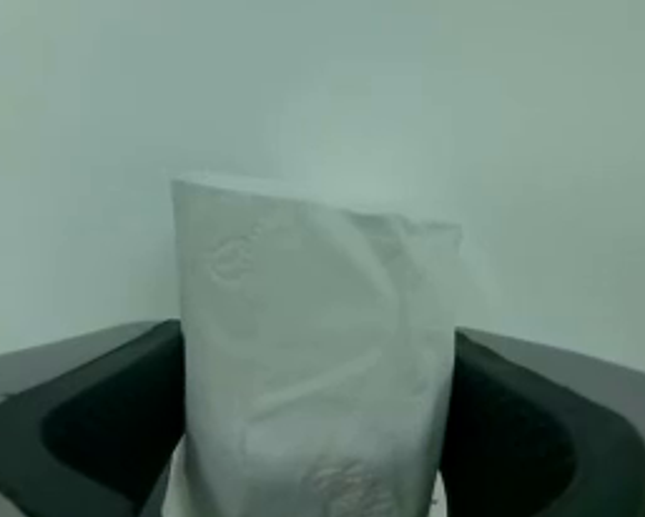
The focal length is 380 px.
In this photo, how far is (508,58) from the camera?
12.8 centimetres

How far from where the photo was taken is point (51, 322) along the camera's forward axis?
283 mm

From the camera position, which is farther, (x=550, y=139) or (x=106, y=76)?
(x=106, y=76)

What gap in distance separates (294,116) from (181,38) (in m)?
0.10

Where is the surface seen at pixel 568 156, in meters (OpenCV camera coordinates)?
(0.093, -0.033, 0.126)

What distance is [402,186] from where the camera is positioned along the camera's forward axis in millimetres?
156

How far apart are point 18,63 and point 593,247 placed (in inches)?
19.31

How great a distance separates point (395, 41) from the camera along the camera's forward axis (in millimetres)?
145

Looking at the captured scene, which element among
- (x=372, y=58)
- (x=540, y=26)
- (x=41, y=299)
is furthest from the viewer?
(x=41, y=299)

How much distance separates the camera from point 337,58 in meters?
0.16

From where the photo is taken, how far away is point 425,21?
0.14 meters

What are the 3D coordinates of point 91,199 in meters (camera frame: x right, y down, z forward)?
(-0.164, -0.035, 0.243)

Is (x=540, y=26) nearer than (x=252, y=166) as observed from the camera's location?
Yes

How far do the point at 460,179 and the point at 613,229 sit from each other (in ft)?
0.20

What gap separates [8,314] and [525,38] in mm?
467

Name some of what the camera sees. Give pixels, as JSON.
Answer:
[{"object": "roll", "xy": [314, 392]}]

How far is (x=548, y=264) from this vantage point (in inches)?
5.36

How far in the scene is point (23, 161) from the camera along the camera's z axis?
289 millimetres
